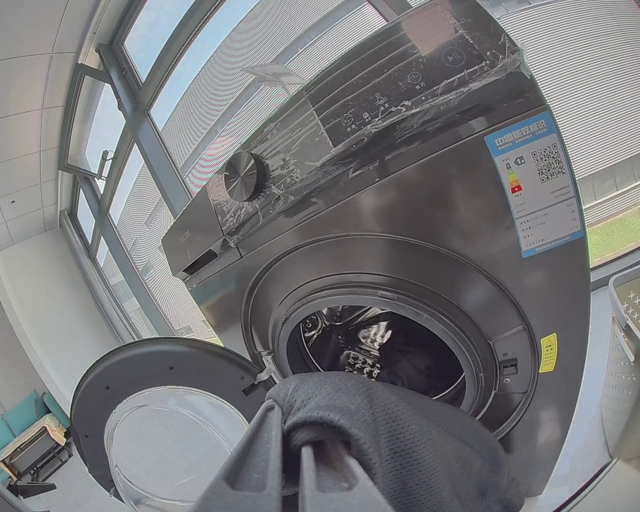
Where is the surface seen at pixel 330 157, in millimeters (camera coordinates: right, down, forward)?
(11, -91, 213)

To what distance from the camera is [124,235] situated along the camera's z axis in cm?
200.1

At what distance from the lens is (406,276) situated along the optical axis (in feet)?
0.806

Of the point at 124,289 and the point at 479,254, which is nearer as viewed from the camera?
the point at 479,254

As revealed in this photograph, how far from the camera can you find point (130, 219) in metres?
1.824

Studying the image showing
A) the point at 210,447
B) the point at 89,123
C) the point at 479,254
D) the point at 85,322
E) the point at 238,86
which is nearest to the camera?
the point at 479,254

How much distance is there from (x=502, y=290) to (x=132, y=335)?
4.057m

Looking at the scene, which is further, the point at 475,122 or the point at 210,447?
the point at 210,447

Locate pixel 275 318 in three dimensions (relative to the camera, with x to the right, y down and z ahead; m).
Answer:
(-0.069, 0.097, 0.356)

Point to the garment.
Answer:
(410,464)

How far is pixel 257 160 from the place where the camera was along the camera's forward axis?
9.66 inches

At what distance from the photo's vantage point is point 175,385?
0.316 m

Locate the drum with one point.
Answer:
[384, 351]

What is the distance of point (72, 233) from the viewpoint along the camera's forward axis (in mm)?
2395

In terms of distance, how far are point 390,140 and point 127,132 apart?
2124 mm

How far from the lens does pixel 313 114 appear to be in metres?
0.211

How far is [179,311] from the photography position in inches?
79.74

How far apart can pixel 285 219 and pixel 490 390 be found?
0.338 metres

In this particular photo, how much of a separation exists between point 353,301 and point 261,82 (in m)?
1.144
